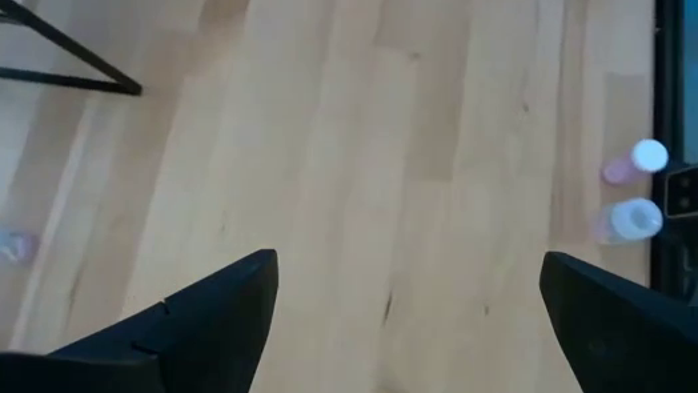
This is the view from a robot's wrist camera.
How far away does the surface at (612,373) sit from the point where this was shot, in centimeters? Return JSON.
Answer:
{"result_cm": 7.6}
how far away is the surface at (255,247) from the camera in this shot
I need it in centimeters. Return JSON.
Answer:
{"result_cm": 40.5}
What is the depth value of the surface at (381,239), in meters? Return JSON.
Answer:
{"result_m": 0.399}
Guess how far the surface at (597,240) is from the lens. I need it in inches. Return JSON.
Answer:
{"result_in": 15.2}
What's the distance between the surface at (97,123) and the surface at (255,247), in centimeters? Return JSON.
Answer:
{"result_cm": 20.7}
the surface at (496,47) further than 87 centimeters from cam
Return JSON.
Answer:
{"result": false}
